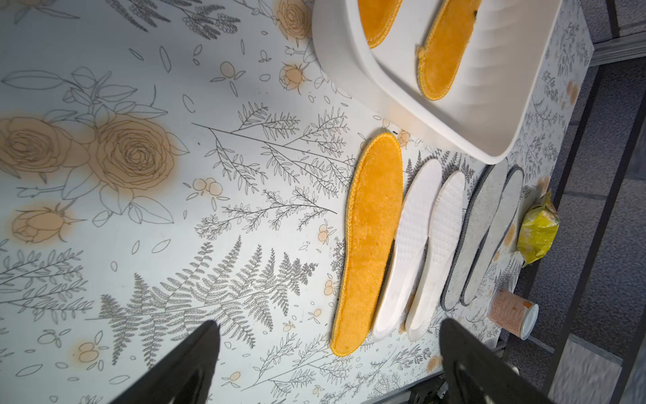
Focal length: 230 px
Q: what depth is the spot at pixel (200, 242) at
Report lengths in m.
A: Looks like 0.167m.
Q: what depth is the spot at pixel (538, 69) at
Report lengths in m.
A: Looks like 0.239m.
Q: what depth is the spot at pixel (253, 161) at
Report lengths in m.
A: Looks like 0.175m.
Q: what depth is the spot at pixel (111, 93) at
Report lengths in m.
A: Looks like 0.128m.
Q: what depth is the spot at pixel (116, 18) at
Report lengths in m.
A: Looks like 0.123m.
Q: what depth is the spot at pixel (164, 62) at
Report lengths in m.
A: Looks like 0.137m.
